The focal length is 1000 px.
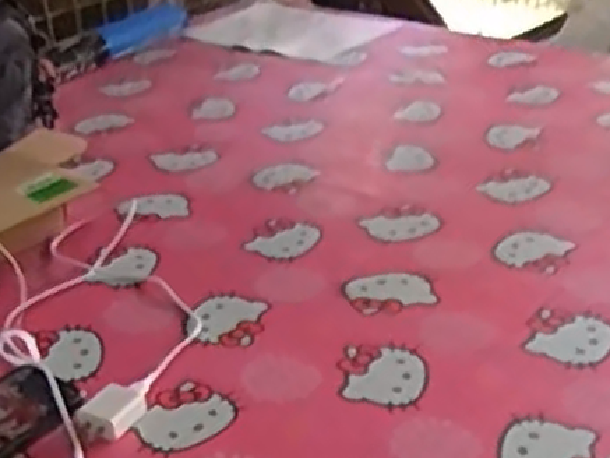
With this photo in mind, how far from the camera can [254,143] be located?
49.39 inches

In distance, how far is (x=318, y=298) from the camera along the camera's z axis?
3.005 feet

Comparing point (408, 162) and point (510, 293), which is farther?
point (408, 162)

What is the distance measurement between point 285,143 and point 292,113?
0.314 ft

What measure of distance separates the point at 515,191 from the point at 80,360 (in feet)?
1.701

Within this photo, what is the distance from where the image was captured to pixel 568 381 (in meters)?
0.795

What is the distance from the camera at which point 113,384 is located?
775mm

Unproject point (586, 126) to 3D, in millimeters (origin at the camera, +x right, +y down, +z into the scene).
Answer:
(349, -126, 1264)

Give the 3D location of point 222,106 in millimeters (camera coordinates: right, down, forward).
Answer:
(-112, -164, 1374)

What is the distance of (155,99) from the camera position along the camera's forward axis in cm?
141.8

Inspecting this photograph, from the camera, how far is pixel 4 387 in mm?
793

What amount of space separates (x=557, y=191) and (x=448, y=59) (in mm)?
483

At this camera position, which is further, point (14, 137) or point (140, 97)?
point (140, 97)

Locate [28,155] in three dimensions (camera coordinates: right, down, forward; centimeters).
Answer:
(-28.9, -7.6, 105.3)

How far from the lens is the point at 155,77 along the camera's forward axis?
1516mm

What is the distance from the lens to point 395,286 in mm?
932

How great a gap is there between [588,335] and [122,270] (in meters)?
0.440

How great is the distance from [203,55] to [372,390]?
3.040ft

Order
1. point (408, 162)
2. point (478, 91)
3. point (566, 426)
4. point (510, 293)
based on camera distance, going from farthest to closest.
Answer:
point (478, 91) → point (408, 162) → point (510, 293) → point (566, 426)

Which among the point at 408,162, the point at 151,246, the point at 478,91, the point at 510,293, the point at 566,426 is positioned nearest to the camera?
the point at 566,426

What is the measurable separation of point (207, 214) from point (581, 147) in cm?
45.6

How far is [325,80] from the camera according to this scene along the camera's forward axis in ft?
4.744

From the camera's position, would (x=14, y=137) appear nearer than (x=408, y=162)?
Yes
